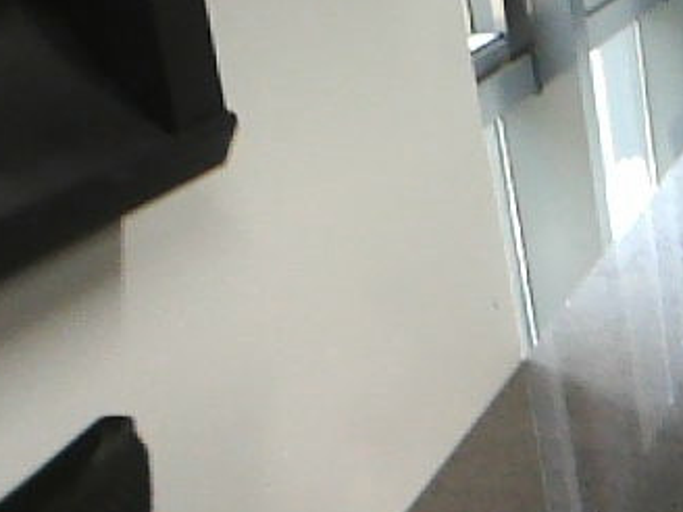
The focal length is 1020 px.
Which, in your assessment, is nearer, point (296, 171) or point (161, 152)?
point (161, 152)

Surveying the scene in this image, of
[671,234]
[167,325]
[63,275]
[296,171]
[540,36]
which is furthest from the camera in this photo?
[540,36]

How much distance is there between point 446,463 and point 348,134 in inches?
10.23

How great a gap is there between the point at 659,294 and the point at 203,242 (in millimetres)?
538

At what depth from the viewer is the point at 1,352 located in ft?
1.446

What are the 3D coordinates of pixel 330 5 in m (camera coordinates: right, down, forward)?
(-0.007, -0.153, 0.623)

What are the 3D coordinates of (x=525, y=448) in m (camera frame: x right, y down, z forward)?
(0.134, 0.140, 0.747)

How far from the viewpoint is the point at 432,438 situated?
74.9cm

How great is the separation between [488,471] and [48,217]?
1.455 feet

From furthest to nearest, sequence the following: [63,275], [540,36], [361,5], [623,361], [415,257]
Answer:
[540,36]
[623,361]
[415,257]
[361,5]
[63,275]

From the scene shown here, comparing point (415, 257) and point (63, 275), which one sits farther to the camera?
point (415, 257)

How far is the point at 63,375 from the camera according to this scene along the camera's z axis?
1.531 ft

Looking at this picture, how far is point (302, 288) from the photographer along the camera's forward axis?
0.611m

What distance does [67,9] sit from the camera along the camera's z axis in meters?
0.413

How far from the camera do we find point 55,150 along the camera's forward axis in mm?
385

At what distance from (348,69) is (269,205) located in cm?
11.7

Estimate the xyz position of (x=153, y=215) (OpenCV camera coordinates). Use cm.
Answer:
(-9.0, -2.0, 50.6)

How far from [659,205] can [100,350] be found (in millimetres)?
817

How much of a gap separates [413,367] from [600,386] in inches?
6.99

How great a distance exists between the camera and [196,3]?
420 millimetres

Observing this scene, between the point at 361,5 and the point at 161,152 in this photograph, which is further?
the point at 361,5

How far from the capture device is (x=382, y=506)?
2.268 feet

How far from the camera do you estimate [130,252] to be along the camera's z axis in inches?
19.53
